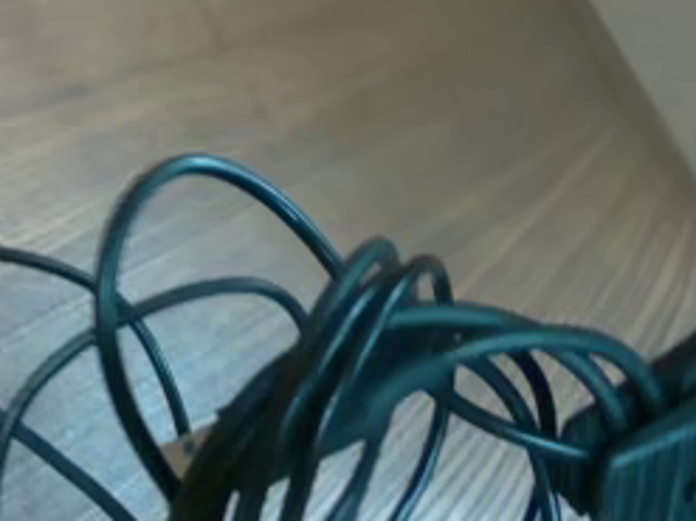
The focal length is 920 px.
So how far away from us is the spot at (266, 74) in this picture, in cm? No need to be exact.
Around 46 centimeters.
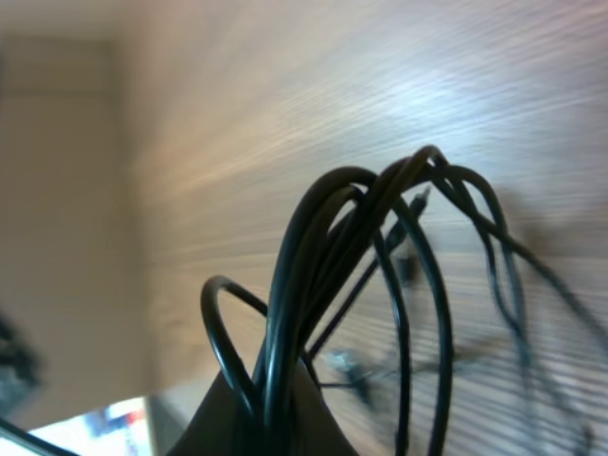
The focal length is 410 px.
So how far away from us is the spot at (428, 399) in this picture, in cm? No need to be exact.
Around 25 centimeters.
